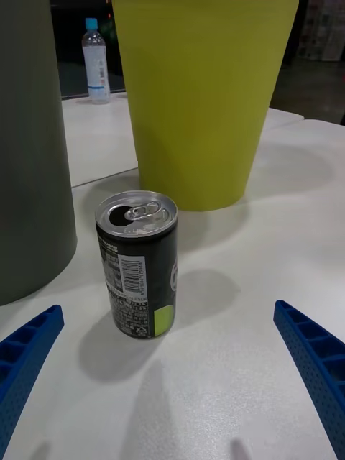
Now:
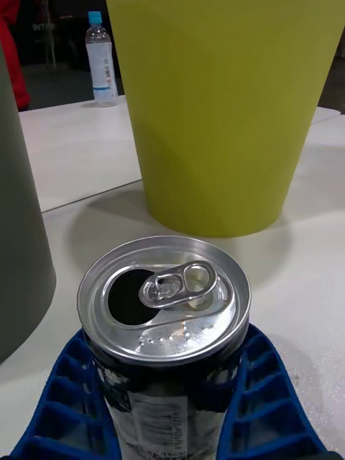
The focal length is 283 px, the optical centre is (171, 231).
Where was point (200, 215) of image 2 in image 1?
[182, 193]
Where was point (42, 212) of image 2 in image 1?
hidden
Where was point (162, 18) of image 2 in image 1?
[160, 58]
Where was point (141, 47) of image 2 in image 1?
[144, 73]
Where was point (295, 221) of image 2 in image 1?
[253, 201]
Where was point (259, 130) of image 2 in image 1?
[223, 133]
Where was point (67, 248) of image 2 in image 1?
[83, 216]
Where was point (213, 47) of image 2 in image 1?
[193, 78]
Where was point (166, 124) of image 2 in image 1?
[160, 126]
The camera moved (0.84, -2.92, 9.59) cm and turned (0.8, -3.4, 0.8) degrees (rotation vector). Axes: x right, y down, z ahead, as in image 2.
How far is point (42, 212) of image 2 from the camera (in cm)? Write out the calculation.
In image 1: hidden, so can't triangulate
Depth by eye ≈ 33.0 cm
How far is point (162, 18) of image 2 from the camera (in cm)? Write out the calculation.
In image 1: (160, 58)
Lens distortion: small
Corrected for the turn = (160, 58) rotated by (-0.8, 3.4, -0.8) degrees = (174, 64)
Shift in y = 64 - 18 = 46 px
Pixels from centre = 64 - 231 = -167 px
Depth = (focal length * move down - pixels from centre * move ahead) / shift = (283 * (-2.92) - (-167) * 9.59) / 46 = (-826.36 - (-1601.53)) / 46 = 775.17 / 46 = 16.9 cm
